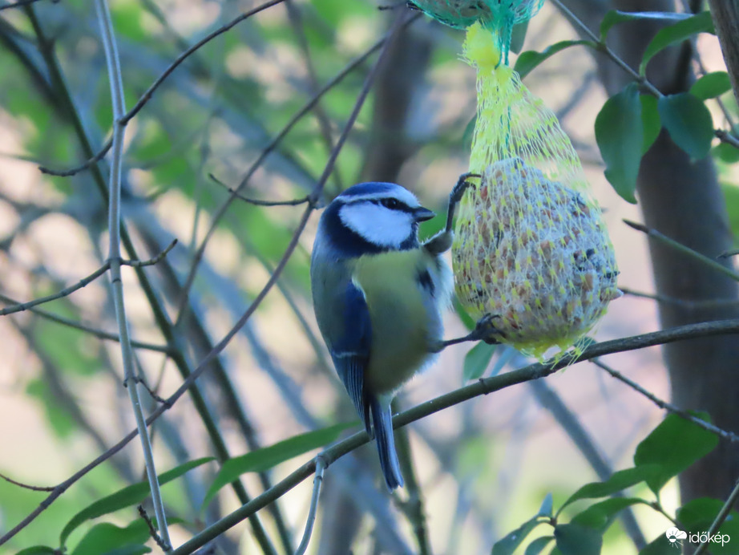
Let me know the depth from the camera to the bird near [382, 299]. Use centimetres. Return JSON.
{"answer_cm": 45.6}
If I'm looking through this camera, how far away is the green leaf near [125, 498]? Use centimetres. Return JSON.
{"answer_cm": 40.2}
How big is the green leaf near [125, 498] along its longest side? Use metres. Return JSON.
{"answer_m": 0.056}
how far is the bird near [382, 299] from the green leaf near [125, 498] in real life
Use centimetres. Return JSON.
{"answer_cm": 12.0}
